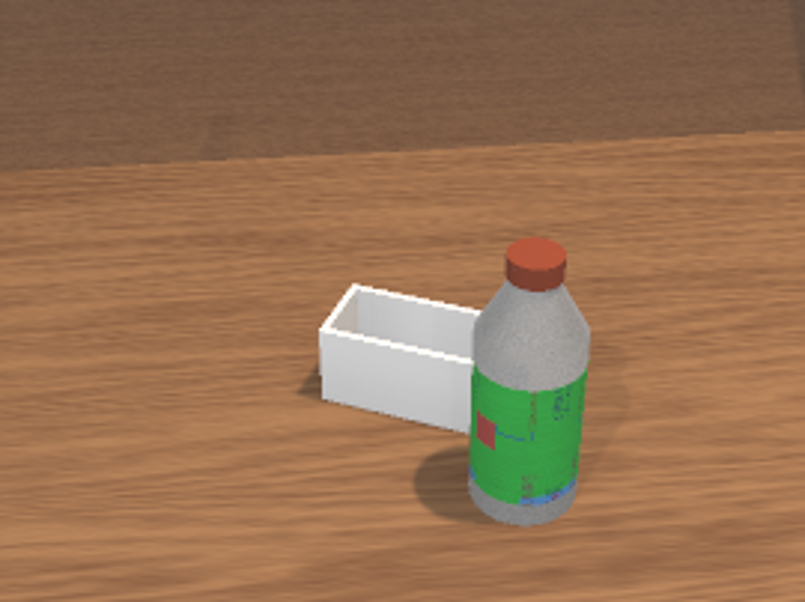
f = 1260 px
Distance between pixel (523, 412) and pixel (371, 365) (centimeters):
13.4 centimetres
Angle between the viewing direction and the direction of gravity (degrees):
55°
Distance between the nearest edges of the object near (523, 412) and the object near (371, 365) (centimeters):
2.0 centimetres
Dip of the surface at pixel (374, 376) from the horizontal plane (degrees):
90°
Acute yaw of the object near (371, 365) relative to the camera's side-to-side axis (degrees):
21°
